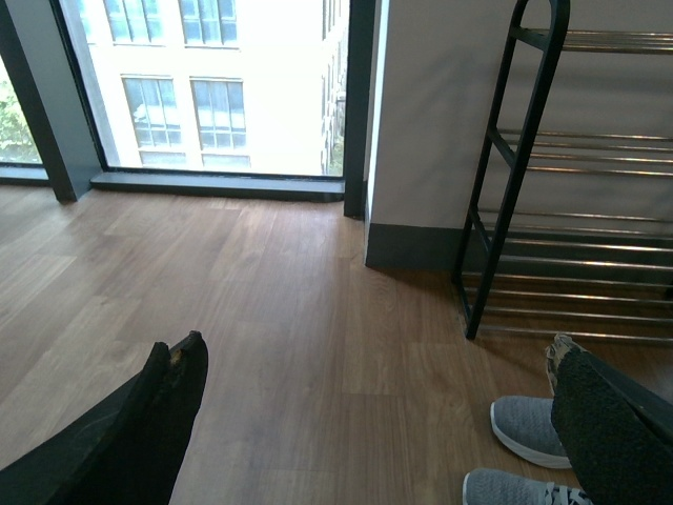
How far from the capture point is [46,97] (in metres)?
1.156

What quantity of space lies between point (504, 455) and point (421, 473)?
127 mm

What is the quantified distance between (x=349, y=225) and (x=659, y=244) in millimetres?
702

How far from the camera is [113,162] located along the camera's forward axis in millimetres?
1406

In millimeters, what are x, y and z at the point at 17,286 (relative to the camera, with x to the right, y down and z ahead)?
(-672, 60, 875)

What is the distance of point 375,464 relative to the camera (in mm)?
579

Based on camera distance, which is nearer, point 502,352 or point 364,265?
point 502,352

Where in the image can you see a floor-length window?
(211, 85)

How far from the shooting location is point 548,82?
1.615 ft

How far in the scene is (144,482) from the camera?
7.3cm

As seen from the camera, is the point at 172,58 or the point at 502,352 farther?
the point at 172,58

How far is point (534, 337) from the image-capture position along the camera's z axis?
0.780m

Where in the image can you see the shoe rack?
(568, 210)

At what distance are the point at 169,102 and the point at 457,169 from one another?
1.025m

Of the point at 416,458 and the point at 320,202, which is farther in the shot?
the point at 320,202

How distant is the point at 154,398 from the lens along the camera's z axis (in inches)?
2.93

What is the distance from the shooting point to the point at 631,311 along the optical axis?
33.53 inches

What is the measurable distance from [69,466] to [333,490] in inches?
22.14

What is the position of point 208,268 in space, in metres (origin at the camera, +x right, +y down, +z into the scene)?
(-0.285, 0.024, 0.940)
